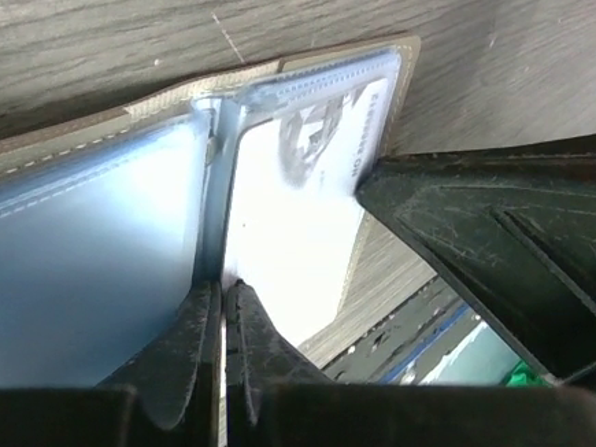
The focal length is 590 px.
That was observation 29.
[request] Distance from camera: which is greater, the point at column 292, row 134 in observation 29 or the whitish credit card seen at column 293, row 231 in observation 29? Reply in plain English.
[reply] The whitish credit card seen at column 293, row 231 in observation 29 sits farther back.
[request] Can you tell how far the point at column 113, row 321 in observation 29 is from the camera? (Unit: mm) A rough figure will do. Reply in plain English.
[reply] Roughly 123 millimetres from the viewpoint.
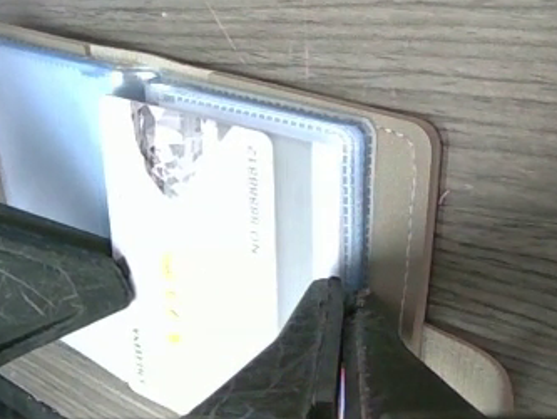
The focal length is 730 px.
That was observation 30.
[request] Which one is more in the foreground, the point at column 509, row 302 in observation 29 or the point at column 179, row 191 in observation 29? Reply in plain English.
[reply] It's the point at column 179, row 191 in observation 29.
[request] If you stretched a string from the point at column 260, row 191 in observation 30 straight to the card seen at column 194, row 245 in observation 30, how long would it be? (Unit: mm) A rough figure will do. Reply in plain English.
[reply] Roughly 28 millimetres.
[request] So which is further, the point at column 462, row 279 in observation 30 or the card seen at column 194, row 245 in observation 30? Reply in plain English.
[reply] That would be the card seen at column 194, row 245 in observation 30.
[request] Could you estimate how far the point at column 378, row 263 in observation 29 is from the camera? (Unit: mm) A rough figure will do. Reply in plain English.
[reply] The point at column 378, row 263 in observation 29 sits about 239 millimetres away.
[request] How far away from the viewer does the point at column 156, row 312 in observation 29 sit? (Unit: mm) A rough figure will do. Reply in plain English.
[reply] I'd estimate 134 millimetres.
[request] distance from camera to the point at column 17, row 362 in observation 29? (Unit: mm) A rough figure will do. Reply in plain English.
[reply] Estimated at 107 millimetres.
